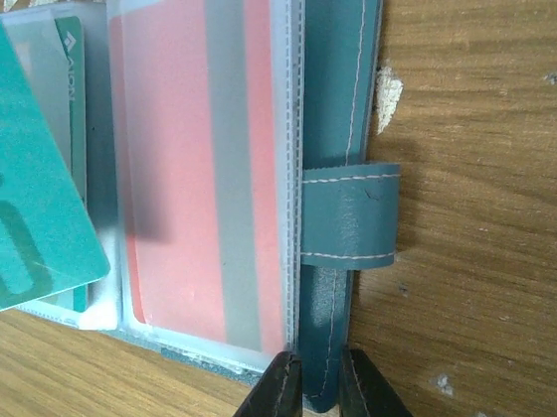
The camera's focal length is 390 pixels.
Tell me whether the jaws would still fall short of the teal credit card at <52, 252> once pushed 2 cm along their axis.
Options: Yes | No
No
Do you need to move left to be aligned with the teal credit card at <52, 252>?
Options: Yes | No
Yes
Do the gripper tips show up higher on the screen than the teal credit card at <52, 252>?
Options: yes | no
no
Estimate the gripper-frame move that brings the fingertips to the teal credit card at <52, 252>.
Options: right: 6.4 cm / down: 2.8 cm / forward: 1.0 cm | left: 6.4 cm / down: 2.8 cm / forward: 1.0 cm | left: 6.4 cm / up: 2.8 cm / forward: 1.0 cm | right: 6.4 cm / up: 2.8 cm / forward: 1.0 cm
left: 6.4 cm / up: 2.8 cm / forward: 1.0 cm
